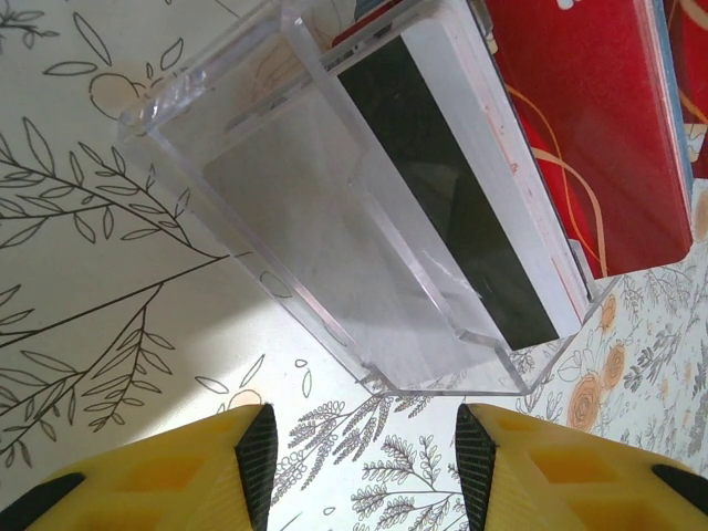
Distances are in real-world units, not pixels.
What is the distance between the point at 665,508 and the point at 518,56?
76 mm

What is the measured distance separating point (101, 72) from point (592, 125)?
10.0 cm

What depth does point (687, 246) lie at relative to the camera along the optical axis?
4.08 inches

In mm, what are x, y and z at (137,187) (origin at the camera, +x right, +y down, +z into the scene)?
(-47, -17, 91)

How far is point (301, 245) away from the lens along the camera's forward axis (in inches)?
4.12

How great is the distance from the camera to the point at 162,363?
97 mm

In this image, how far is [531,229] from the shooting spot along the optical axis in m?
0.093

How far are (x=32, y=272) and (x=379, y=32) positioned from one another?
0.078 m

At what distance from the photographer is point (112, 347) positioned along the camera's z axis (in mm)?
91

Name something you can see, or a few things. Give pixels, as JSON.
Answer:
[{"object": "clear plastic box", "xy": [332, 221]}]

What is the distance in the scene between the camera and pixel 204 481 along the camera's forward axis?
6.1 centimetres

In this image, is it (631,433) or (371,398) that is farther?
(631,433)

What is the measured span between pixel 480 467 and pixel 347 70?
0.244 ft

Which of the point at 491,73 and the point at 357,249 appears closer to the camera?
the point at 491,73

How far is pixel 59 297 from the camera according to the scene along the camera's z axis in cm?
8.4

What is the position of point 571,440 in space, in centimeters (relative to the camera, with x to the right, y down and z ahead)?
(3.6, 2.9, 7.1)

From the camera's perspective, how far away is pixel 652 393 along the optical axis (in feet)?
1.016

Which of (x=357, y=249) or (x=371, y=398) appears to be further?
(x=371, y=398)
